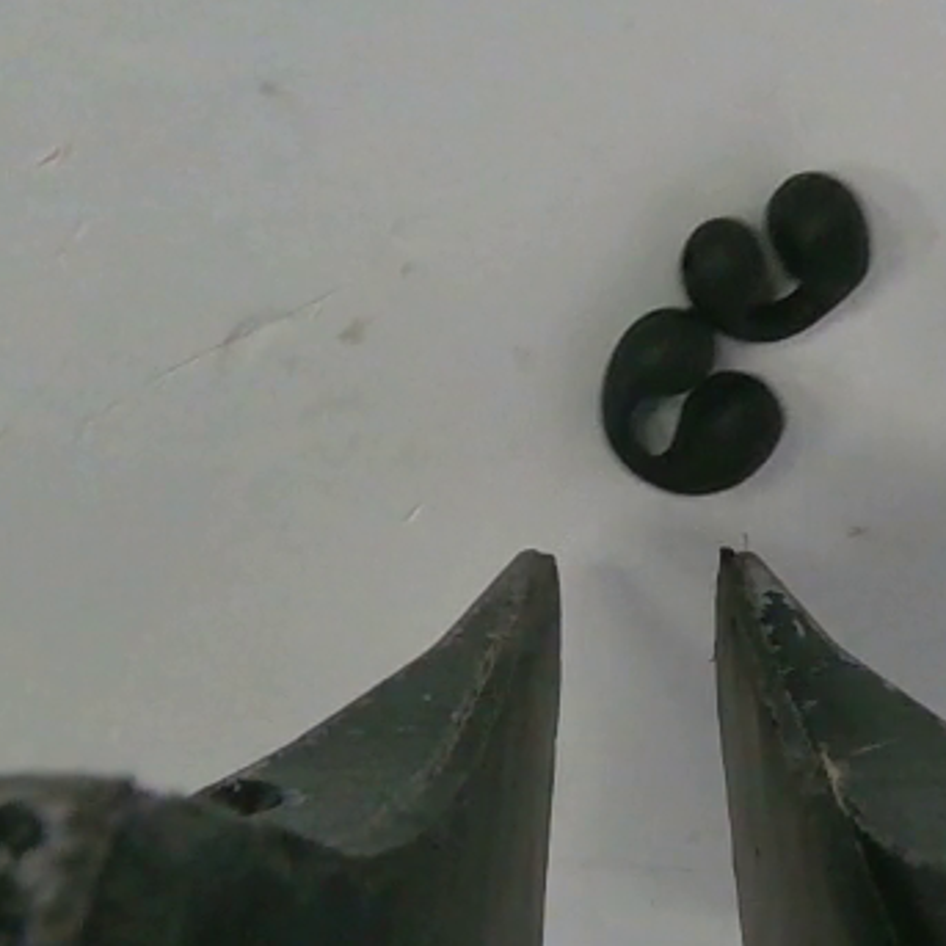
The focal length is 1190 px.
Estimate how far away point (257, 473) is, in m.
0.149
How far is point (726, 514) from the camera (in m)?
0.182
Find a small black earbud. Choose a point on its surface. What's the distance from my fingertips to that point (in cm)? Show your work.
Where the fingertips would meet: at (634, 575), depth ~ 14.9 cm
Small black earbud: at (666, 357), depth ~ 16.1 cm
Forward = object depth - fingertip depth = 16.1 - 14.9 = 1.2 cm
Right of the fingertips ~ 0.4 cm
Down from the fingertips ~ -2.8 cm
Distance = sqrt(forward**2 + right**2 + down**2) = sqrt(1.2**2 + 0.4**2 + (-2.8)**2) = 3.1 cm
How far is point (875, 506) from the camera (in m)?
0.194
